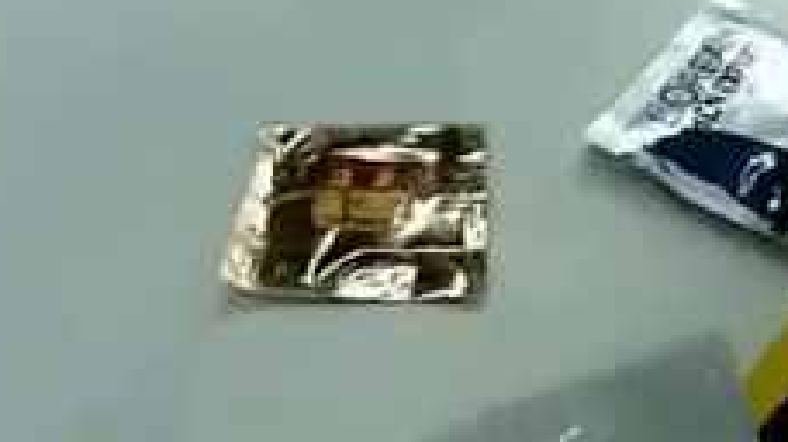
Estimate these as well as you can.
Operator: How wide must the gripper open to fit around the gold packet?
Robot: 6.4 cm
